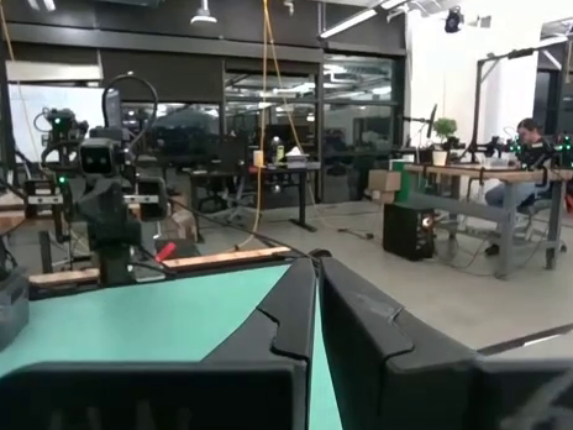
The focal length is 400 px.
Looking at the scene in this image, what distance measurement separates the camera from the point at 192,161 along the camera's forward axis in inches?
161.37

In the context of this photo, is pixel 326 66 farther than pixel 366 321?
Yes

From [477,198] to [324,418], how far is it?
3345 millimetres

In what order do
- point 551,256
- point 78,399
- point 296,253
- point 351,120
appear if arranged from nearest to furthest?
point 78,399 → point 296,253 → point 551,256 → point 351,120

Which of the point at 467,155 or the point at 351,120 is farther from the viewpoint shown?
the point at 351,120

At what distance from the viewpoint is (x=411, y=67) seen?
477.3 cm

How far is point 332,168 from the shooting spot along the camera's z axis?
5.06 metres

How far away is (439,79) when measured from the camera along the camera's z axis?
4.69 meters

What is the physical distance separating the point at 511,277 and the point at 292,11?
3.46 meters

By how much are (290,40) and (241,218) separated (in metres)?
2.06

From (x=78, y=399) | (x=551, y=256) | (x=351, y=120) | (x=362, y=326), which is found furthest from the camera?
(x=351, y=120)

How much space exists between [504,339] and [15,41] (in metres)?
4.43

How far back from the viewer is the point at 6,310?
0.50m

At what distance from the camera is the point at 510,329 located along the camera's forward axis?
7.073ft

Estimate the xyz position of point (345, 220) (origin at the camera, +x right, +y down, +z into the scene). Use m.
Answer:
(0.670, 0.061, 4.592)

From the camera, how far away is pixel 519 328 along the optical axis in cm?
216.9

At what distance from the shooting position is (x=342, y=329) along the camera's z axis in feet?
0.27

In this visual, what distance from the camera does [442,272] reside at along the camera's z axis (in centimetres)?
298.6

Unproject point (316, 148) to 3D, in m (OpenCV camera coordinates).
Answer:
(0.364, -0.796, 4.819)

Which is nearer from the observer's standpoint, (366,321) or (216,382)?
(216,382)

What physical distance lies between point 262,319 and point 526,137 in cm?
356.5

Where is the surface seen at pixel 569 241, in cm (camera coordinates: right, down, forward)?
(262.9, 24.6, 368.8)

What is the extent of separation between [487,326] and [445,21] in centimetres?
378.0
